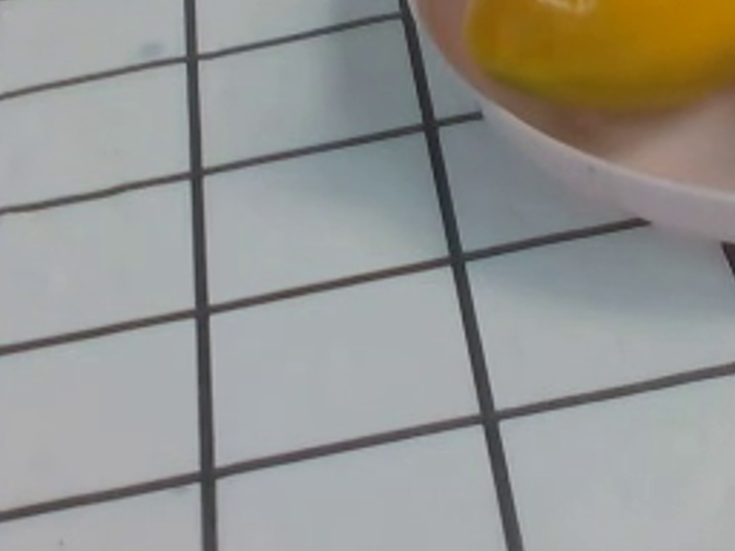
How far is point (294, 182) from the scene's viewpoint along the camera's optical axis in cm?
33.8

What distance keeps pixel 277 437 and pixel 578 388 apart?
0.051 m

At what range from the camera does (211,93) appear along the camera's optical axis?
14.32 inches

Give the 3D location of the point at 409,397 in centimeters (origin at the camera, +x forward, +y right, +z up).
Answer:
(29.3, 0.7, -2.1)

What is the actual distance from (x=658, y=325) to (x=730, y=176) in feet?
0.126

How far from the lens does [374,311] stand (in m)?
0.309

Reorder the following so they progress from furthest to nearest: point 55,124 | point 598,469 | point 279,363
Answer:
point 55,124 > point 279,363 > point 598,469

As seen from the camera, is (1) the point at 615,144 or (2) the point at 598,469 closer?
(2) the point at 598,469

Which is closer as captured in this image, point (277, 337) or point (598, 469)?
point (598, 469)

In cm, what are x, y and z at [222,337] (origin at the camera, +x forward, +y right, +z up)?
(31.2, -2.6, -1.1)

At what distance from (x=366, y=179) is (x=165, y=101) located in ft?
0.181

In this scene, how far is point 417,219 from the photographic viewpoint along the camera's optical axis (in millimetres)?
324

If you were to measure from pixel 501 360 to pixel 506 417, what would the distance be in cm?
1.3

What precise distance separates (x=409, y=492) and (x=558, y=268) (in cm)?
5.3

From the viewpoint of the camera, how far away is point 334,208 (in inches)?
13.02

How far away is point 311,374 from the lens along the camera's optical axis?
302 mm

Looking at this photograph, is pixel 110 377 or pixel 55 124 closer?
pixel 110 377

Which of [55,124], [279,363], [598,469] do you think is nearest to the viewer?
[598,469]

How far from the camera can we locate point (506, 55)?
12.18 inches

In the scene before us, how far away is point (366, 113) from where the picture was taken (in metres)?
0.349

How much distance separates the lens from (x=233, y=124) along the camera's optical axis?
1.165 feet

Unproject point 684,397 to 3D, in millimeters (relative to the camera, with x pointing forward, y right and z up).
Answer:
(282, 52, -20)

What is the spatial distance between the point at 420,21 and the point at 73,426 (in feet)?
0.330
